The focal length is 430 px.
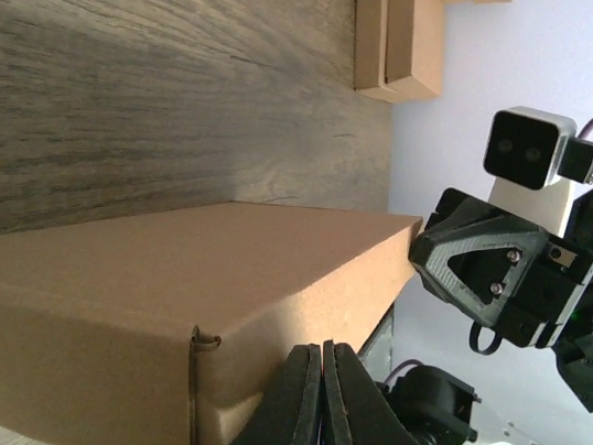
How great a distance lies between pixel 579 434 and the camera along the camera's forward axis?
683mm

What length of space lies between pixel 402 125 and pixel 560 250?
49.2 centimetres

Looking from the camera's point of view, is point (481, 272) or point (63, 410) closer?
point (63, 410)

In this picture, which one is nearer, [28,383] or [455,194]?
[28,383]

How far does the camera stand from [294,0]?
0.35m

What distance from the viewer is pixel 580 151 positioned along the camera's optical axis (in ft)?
0.76

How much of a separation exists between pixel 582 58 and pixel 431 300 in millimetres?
439

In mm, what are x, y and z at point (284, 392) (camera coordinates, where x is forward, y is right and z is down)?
(71, -2, 28)

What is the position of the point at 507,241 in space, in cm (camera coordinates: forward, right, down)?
(22.8, 11.5, 1.0)

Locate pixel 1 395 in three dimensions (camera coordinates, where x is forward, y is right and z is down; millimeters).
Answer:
(102, -67, 39)

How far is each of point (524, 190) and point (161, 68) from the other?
0.22m

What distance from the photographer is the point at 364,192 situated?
0.57 metres

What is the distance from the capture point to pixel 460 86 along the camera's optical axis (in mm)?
652

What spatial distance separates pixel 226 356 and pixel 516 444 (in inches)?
17.14

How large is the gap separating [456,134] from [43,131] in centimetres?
61.5

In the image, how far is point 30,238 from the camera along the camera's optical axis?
16.3 centimetres

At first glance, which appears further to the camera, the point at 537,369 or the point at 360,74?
the point at 537,369

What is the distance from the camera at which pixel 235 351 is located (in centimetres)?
8.0

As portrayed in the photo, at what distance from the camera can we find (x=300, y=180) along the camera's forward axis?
39.7 centimetres

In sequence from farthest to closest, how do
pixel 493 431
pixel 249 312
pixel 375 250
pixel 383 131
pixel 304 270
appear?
pixel 383 131 > pixel 493 431 > pixel 375 250 > pixel 304 270 > pixel 249 312

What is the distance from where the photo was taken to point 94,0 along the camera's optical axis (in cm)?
19.4

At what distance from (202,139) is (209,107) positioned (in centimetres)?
2.2

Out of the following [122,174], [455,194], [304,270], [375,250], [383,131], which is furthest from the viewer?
[383,131]
